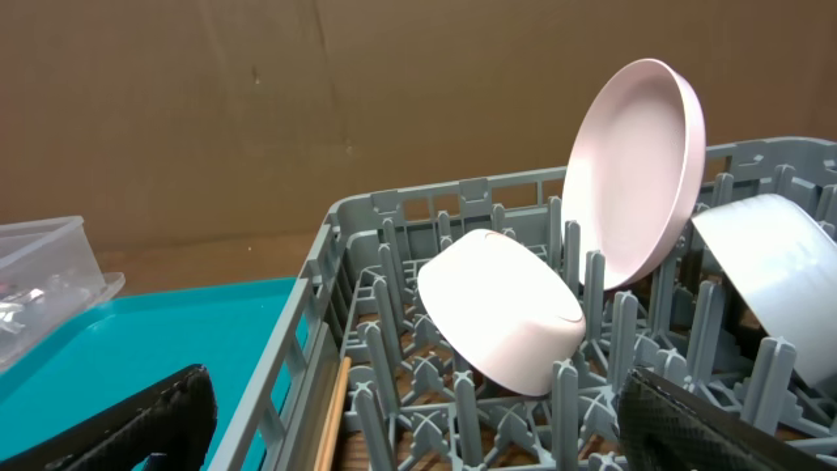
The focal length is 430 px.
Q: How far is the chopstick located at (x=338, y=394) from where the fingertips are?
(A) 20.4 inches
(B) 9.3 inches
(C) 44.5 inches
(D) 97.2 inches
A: B
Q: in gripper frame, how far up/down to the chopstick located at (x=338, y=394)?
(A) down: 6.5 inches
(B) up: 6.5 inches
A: A
